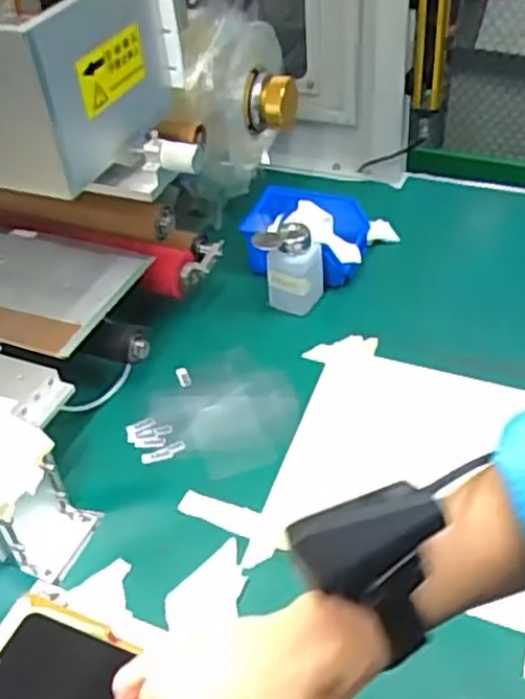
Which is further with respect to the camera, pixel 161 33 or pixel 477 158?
pixel 477 158

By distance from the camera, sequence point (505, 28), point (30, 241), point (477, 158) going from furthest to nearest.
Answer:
point (477, 158) > point (505, 28) > point (30, 241)

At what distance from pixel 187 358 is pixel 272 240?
15.9cm

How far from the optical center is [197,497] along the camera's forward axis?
0.68 m

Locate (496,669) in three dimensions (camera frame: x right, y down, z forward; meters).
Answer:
(0.175, 0.239, 0.552)

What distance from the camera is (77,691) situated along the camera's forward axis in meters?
0.73

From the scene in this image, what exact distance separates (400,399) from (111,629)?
413 millimetres

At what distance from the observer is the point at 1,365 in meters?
0.67

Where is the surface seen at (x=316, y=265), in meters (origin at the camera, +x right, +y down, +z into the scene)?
(0.061, -0.095, 0.856)

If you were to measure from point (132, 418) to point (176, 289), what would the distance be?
0.16 metres

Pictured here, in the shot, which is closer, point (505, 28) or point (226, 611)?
point (226, 611)

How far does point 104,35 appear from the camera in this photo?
23.73 inches

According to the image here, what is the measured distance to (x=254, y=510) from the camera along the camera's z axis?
26.64 inches

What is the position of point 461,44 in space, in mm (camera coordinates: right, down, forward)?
(329, -504, 1254)

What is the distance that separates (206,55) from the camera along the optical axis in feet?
2.73

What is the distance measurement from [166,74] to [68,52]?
0.15m

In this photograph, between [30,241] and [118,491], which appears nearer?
[118,491]

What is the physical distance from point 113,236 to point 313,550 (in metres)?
0.56

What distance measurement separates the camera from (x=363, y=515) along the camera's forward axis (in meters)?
0.33

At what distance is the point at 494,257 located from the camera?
3.060 ft

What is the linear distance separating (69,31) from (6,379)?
0.960 feet

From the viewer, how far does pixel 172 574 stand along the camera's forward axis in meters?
0.63

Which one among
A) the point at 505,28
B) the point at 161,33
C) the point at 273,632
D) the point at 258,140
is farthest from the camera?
the point at 505,28
